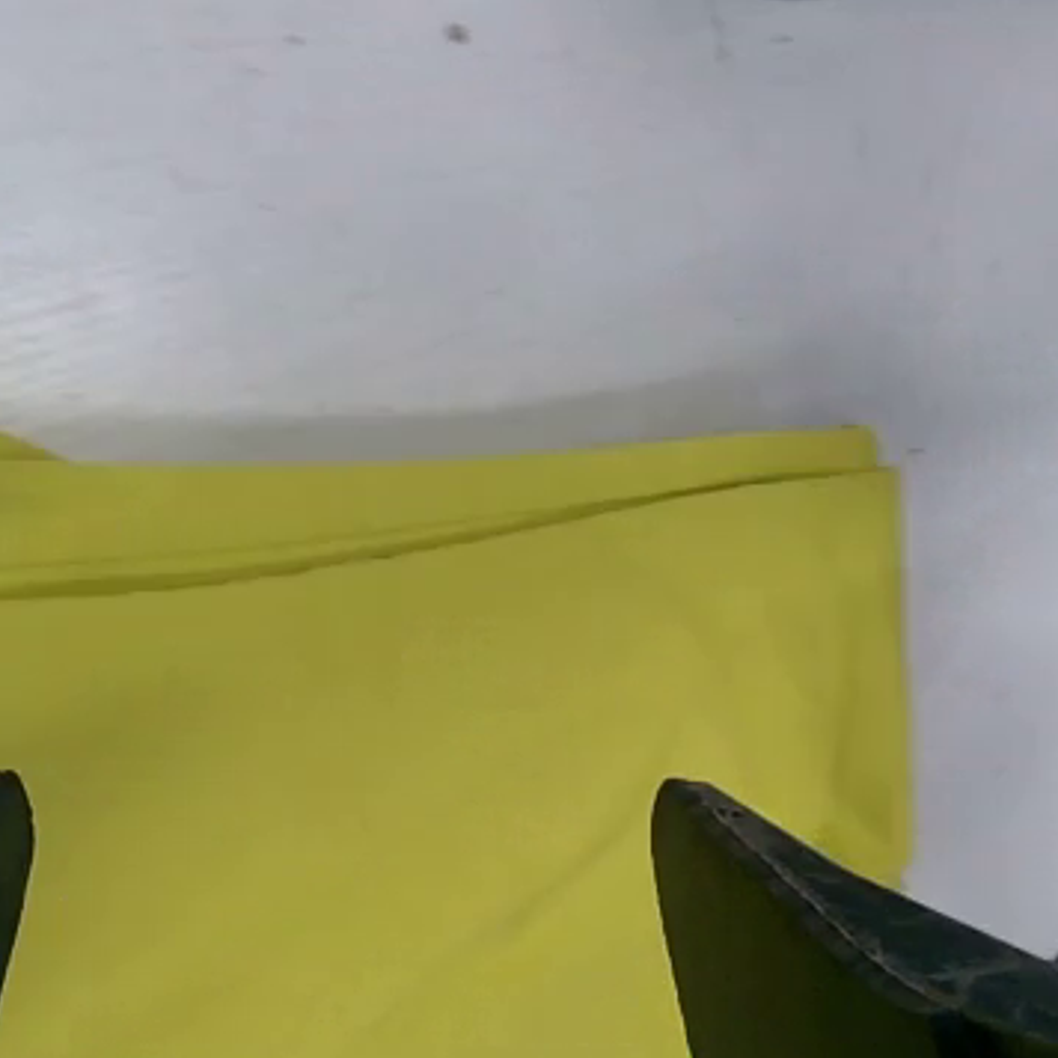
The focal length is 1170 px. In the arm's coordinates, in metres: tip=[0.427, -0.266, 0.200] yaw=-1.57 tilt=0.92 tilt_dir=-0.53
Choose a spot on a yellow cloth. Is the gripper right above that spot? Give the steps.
Yellow cloth: pixel (346, 723)
Spot straight below the gripper: (7, 676)
Offset right in the picture ≈ 0.094 m
Offset up in the picture ≈ -0.020 m
Picture right, in the arm's axes = (cos(yaw), sin(yaw)) = (cos(-1.57), sin(-1.57)) = (0.001, -1.000)
Picture up, in the arm's axes = (-sin(yaw), cos(yaw)) = (1.000, 0.001)
Move = offset right × picture right + offset up × picture up = 0.094 × (0.001, -1.000) + (-0.020) × (1.000, 0.001) = (-0.020, -0.094) m
Goal = tip + move = (0.427, -0.266) + (-0.020, -0.094) = (0.407, -0.360) m
Distance to move = √((-0.020)² + (-0.094)²) = 0.096 m
Lined up (within 0.02 m)? 0.096 ≥ 0.02, so no
